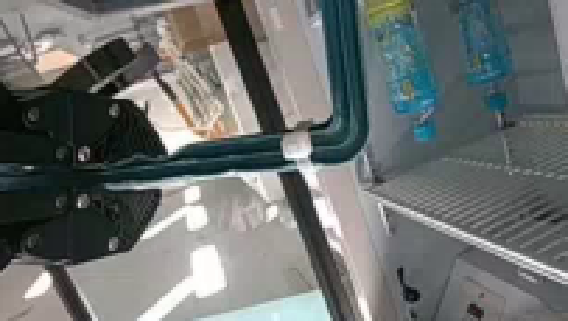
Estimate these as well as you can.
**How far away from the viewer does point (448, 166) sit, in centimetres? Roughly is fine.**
Point (448, 166) has a depth from the camera of 67 cm.

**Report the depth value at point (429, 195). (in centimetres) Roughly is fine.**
Looking through the camera, point (429, 195) is about 58 cm away.

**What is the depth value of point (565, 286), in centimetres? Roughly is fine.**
The range from the camera to point (565, 286) is 57 cm.

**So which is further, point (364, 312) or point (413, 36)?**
Looking at point (364, 312) and point (413, 36), the one further back is point (364, 312).

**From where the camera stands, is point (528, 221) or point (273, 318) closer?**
From the camera's viewpoint, the closer of point (528, 221) and point (273, 318) is point (528, 221).

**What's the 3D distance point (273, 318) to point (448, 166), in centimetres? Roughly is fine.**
The estimated distance from point (448, 166) to point (273, 318) is 48 cm.

